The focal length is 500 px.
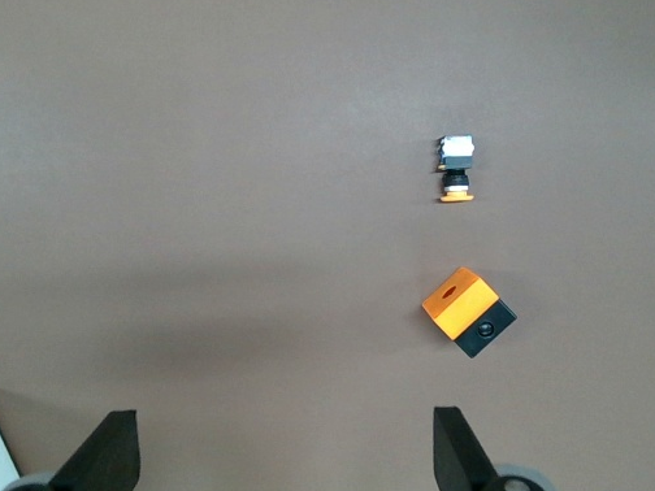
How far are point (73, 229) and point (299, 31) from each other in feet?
1.224

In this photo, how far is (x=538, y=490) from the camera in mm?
105

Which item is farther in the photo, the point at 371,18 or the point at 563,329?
the point at 563,329

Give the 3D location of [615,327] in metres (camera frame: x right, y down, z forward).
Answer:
(0.370, 0.106, 0.651)

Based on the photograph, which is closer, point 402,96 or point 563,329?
point 402,96

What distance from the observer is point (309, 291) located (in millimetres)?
640

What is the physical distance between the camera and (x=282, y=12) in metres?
0.593

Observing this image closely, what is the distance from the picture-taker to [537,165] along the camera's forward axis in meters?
0.622

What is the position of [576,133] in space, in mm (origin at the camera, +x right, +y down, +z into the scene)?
(306, -138, 616)

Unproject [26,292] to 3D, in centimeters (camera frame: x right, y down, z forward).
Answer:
(-38.6, 6.1, 63.6)

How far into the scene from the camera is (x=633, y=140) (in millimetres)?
618

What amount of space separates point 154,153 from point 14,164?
0.577ft

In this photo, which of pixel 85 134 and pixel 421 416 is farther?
pixel 421 416

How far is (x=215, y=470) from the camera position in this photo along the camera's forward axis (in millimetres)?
672

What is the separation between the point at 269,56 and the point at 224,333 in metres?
0.350

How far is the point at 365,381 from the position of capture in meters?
0.657

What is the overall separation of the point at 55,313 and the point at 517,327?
0.595 meters

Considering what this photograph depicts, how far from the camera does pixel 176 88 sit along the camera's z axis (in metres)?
0.604

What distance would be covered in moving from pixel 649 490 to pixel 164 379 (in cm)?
66.2

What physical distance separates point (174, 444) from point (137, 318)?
177 mm

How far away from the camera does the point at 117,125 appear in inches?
23.99
